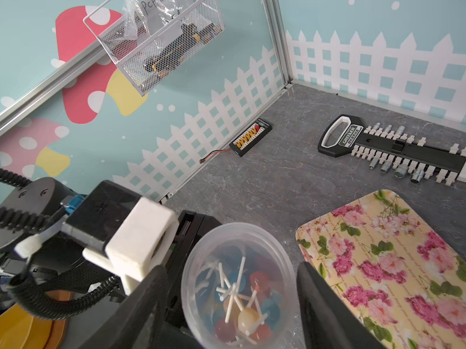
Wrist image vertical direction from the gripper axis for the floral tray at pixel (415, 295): down
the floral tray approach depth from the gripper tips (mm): 135
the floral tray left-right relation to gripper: right
